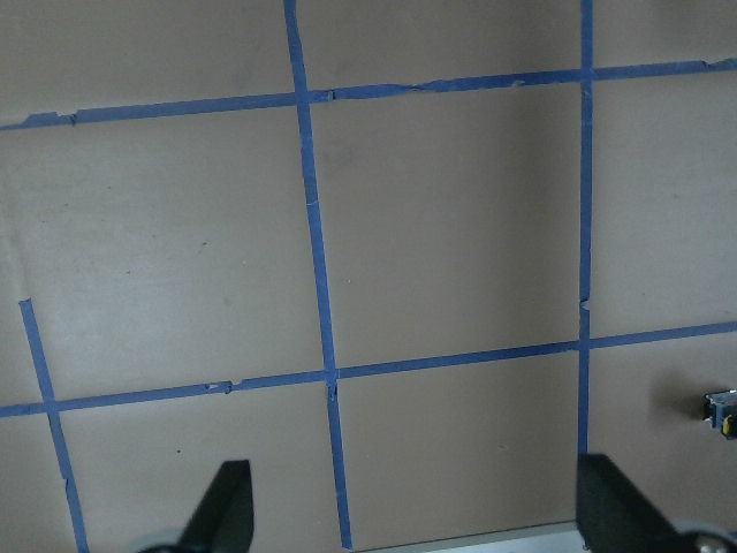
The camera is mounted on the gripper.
[request] Does the point at x=253, y=394 lie beyond 30 centimetres of the camera? Write 1 for yes and 0 for no.
[reply] 1
[request] Length of the straight line joining the point at x=192, y=319 and the point at x=109, y=316? Answer in centimeters. Spell it out.
[reply] seven centimetres
[request] Compute the depth of the point at x=499, y=313 in camera coordinates. Answer in centimeters. Spell it out.
[reply] forty-nine centimetres
[request] Say how far the point at x=253, y=394 is from the point at x=183, y=392. Answer in centimeters. Spell it out.
[reply] six centimetres
